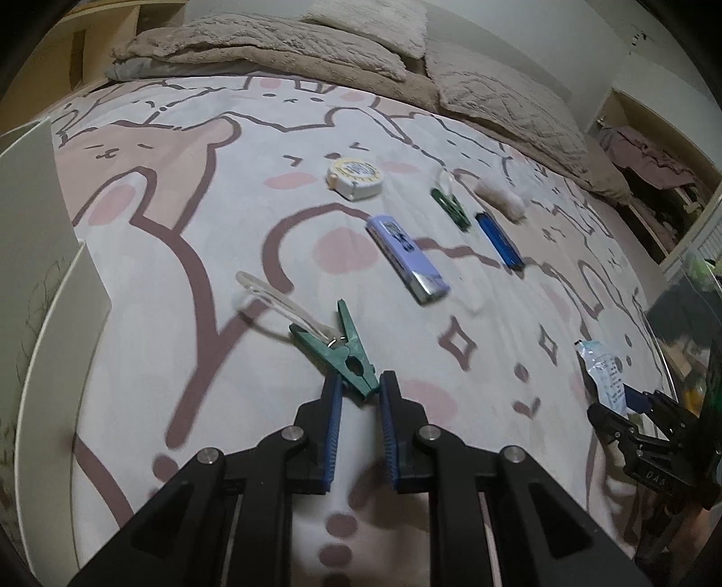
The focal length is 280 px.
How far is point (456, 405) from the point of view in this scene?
136 mm

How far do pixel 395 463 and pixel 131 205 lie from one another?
25.1cm

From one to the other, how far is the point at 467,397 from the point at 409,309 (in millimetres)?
62

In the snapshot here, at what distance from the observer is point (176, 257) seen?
14.5 cm

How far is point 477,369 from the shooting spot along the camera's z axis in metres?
0.153

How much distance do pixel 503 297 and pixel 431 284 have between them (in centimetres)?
7.7

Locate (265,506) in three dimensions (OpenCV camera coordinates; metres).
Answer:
(-0.021, 0.044, 0.048)

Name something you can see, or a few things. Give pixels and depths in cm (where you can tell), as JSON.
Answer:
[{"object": "white container", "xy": [45, 217]}, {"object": "green plastic clothespin", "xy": [350, 357], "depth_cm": 13.1}]

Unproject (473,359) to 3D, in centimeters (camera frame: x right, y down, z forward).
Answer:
(6.9, 2.9, 15.6)

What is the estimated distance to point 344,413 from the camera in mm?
121

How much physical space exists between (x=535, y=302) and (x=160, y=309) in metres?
0.284

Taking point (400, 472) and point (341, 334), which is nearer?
point (400, 472)

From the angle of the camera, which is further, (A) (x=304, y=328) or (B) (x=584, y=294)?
(B) (x=584, y=294)

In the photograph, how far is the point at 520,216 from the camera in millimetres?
303

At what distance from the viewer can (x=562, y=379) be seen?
16.9 cm

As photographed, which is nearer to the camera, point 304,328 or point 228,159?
point 304,328

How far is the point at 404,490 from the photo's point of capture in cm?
6.5

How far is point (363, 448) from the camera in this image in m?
0.113
